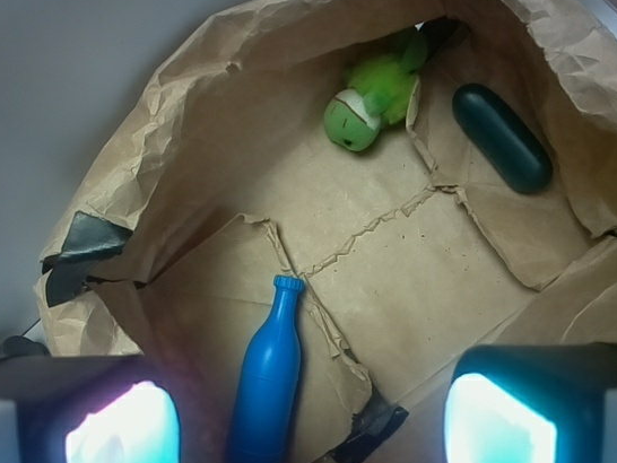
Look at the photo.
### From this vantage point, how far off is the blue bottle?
0.200 m

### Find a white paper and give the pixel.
There isn't a white paper in this view.

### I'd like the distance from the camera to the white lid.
I can't tell, because I don't see any white lid.

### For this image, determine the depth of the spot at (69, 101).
0.174 m

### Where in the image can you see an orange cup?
The camera can't see the orange cup from here.

